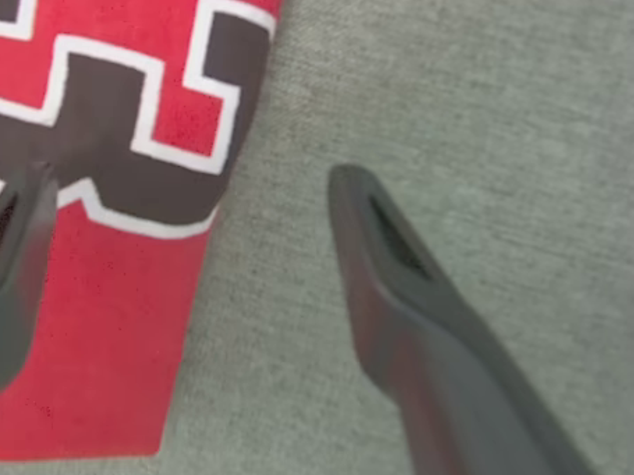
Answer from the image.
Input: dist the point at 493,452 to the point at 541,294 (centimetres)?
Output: 9.0 centimetres.
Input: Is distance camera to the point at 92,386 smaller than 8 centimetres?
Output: No.
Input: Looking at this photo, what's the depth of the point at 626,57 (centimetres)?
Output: 14.4 centimetres.
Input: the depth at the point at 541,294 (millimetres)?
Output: 158 millimetres.
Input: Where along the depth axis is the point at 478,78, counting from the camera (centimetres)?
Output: 14.3 centimetres.
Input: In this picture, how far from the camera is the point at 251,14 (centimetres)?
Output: 11.9 centimetres.
